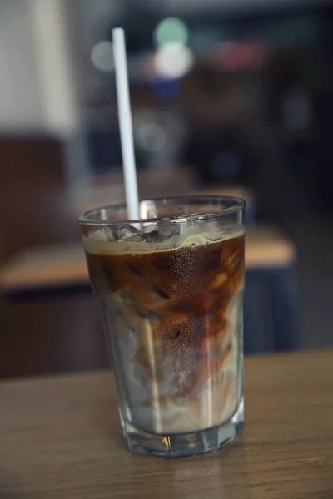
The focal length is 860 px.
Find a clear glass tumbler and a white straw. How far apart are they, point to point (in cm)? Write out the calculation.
Clear glass tumbler: pixel (171, 318), depth ≈ 43.3 cm
White straw: pixel (126, 122), depth ≈ 45.8 cm
Gap across the image ≈ 10.5 cm
Depth gap = 45.8 - 43.3 = 2.5 cm
Distance = √(gap across the image² + depth gap²) = √(10.5² + 2.5²) = 10.8 cm
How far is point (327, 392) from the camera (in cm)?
49.0
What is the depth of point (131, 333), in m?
0.44
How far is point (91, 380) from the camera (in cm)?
54.5
